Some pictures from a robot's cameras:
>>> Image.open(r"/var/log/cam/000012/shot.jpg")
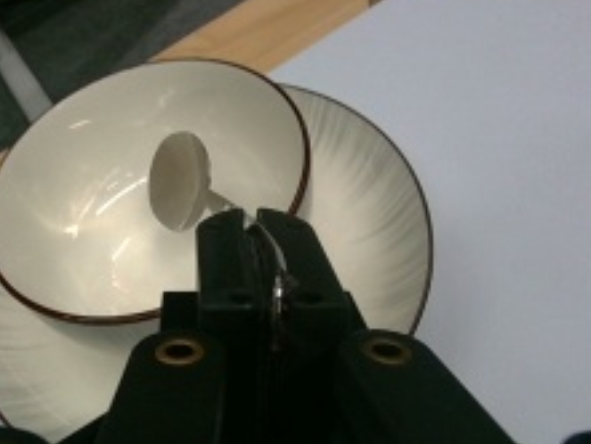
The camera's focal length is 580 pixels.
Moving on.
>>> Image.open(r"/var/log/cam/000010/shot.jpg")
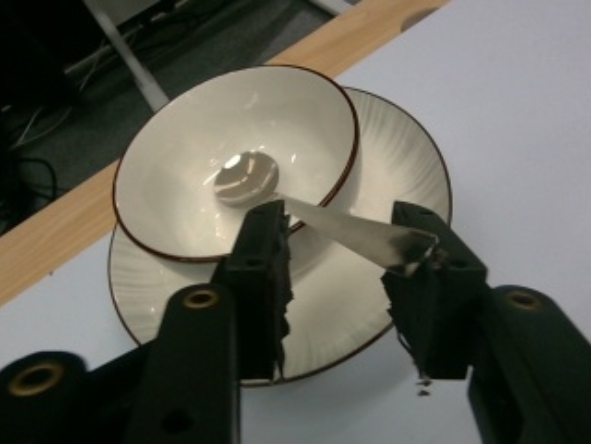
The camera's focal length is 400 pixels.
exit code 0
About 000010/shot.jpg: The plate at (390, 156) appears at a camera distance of 222 mm.
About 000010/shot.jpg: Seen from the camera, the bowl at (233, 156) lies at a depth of 220 mm.
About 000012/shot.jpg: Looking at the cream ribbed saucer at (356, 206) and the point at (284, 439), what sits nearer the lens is the point at (284, 439).
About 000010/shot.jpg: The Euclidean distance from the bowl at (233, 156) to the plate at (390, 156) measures 87 mm.
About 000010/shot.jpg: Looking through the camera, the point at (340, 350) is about 160 mm away.
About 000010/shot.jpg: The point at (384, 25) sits 351 mm from the camera.
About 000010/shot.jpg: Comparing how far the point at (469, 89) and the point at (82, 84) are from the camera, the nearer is the point at (469, 89).
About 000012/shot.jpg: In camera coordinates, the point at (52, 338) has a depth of 217 mm.
